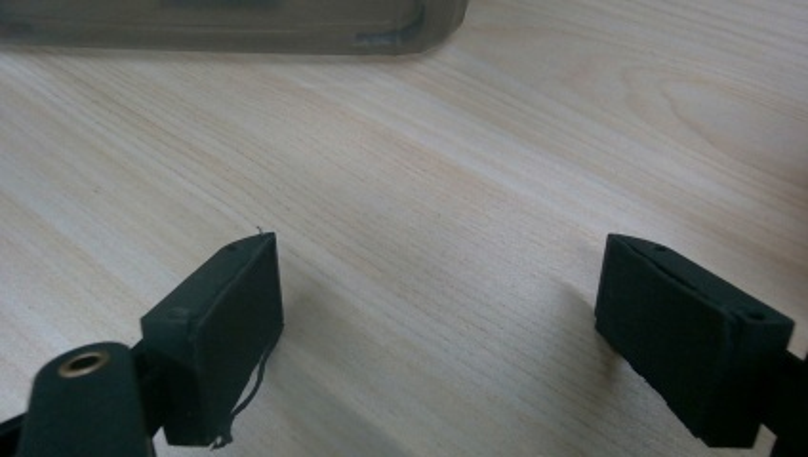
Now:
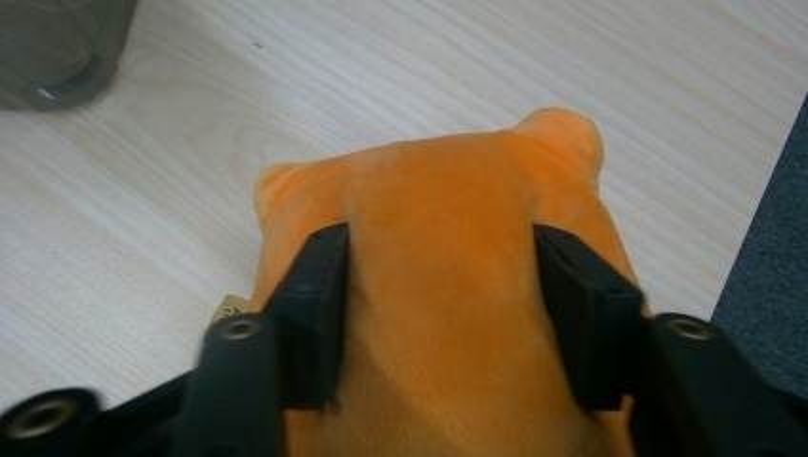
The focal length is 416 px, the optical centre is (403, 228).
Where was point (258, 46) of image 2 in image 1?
out of view
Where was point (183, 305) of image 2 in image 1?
hidden
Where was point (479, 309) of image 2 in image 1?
out of view
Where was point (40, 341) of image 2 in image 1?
[453, 343]
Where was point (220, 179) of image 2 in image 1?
[626, 123]
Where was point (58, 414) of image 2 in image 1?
on the gripper
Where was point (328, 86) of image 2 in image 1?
[709, 25]
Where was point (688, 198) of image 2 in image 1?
out of view
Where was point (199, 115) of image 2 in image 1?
[566, 58]
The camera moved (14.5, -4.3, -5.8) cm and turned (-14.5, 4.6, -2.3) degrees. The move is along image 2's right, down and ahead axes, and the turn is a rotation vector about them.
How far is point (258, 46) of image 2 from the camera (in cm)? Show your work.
In image 1: out of view, so can't triangulate
Depth by eye: about 20.4 cm
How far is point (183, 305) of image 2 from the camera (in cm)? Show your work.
In image 1: hidden, so can't triangulate
Depth by eye: about 17.0 cm
